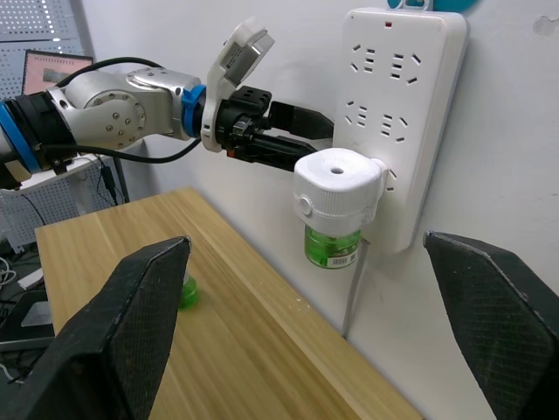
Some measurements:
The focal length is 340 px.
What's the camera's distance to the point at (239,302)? 484 mm
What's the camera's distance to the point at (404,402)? 373 mm
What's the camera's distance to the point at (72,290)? 493 mm
